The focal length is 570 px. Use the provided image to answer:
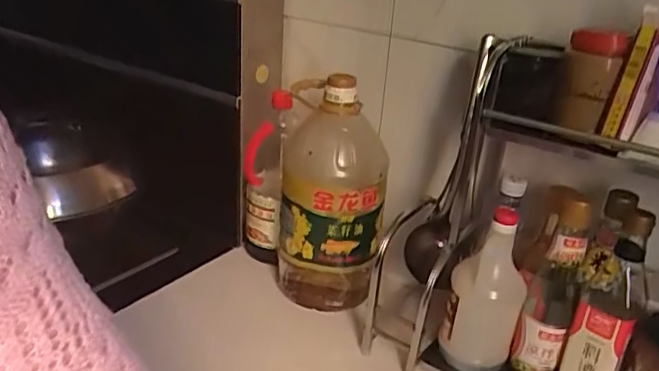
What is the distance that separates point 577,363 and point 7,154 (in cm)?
63.2

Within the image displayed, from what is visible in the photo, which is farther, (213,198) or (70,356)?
(213,198)

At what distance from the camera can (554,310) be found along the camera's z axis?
71.6 cm

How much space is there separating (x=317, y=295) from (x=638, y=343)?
0.423 m

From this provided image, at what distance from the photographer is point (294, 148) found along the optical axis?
863 millimetres

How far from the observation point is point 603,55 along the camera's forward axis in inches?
22.96

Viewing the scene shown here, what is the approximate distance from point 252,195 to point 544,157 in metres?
0.459

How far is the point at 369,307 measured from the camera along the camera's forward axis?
2.510 feet

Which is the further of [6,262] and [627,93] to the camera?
[627,93]

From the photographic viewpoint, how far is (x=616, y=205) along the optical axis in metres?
0.656

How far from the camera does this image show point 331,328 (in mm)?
837

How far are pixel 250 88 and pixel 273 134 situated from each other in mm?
83

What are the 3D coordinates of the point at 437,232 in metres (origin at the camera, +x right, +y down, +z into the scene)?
(0.142, 0.062, 0.741)

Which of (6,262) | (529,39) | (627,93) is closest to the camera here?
(6,262)

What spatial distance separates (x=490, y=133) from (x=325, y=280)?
12.94 inches

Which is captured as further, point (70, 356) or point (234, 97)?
point (234, 97)

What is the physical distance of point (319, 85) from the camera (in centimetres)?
80.1

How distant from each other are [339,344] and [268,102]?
0.394 meters

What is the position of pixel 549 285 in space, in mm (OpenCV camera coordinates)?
(273, 124, 703)

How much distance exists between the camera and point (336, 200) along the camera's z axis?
76.0 cm

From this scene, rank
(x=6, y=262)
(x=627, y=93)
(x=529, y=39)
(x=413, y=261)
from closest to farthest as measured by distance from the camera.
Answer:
(x=6, y=262) → (x=627, y=93) → (x=529, y=39) → (x=413, y=261)

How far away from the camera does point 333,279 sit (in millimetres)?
826

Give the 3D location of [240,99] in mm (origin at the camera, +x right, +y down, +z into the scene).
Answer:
(-138, -133, 875)
